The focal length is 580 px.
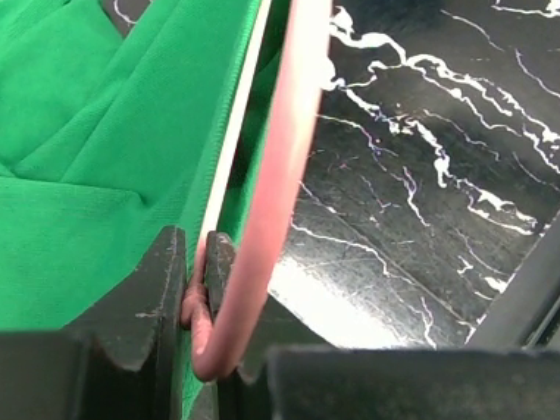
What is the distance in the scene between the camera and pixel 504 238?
403mm

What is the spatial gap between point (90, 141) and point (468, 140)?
259mm

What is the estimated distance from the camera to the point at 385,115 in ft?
1.36

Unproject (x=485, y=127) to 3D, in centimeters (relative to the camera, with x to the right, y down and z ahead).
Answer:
(14.4, -5.9, 42.0)

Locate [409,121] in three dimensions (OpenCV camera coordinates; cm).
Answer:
(9.1, -6.4, 41.6)

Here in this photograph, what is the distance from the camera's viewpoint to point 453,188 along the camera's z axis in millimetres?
408

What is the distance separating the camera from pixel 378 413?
3.6 centimetres

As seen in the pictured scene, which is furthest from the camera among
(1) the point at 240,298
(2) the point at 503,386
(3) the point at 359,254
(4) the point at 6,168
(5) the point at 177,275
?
(3) the point at 359,254

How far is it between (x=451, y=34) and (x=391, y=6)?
4.9 cm

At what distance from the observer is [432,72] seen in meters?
0.43

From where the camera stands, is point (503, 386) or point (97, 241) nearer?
point (503, 386)

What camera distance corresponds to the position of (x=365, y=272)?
39.0cm

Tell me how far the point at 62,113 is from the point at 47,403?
0.35m

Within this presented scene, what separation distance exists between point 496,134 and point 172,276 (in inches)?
14.20

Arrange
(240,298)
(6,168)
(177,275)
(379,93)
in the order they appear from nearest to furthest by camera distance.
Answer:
(240,298)
(177,275)
(6,168)
(379,93)

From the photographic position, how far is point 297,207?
0.40 m

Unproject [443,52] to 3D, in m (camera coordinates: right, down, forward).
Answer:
(0.119, -0.117, 0.430)

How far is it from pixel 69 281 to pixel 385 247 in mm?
207

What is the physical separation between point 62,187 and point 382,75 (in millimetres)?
239

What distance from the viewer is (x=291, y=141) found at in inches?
2.55

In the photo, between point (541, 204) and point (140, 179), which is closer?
point (140, 179)

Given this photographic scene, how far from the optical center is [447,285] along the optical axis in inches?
15.47
